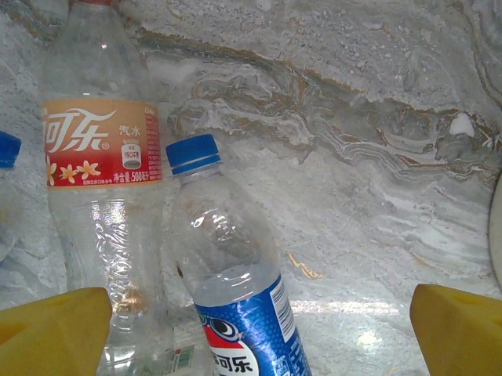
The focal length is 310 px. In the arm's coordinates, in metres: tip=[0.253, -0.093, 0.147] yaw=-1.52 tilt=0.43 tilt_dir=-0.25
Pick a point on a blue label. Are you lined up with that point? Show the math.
Blue label: at (252, 333)
Spot straight below the gripper: (238, 241)
Offset right in the image: about 0.006 m
Offset up in the image: about -0.050 m
Image right, in the arm's axes = (cos(yaw), sin(yaw)) = (cos(-1.52), sin(-1.52)) = (0.051, -0.999)
Image up, in the arm's axes = (-sin(yaw), cos(yaw)) = (0.999, 0.051)
Move = offset right * image right + offset up * image up = 0.006 * (0.051, -0.999) + (-0.050) * (0.999, 0.051) = (-0.050, -0.009) m
Target = tip + move = (0.253, -0.093) + (-0.050, -0.009) = (0.203, -0.102) m
Distance to move = sqrt((-0.050)^2 + (-0.009)^2) = 0.051 m
Lined up (within 0.02 m)? 0.051 >= 0.02, so no
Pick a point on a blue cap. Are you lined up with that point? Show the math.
Blue cap: at (189, 154)
Spot straight below the gripper: (238, 241)
Offset right in the image: about -0.028 m
Offset up in the image: about 0.051 m
Image right, in the arm's axes = (cos(yaw), sin(yaw)) = (cos(-1.52), sin(-1.52)) = (0.051, -0.999)
Image up, in the arm's axes = (-sin(yaw), cos(yaw)) = (0.999, 0.051)
Move = offset right * image right + offset up * image up = -0.028 * (0.051, -0.999) + 0.051 * (0.999, 0.051) = (0.050, 0.031) m
Target = tip + move = (0.253, -0.093) + (0.050, 0.031) = (0.303, -0.062) m
Distance to move = sqrt(0.050^2 + 0.031^2) = 0.059 m
Lined up (within 0.02 m)? 0.059 >= 0.02, so no
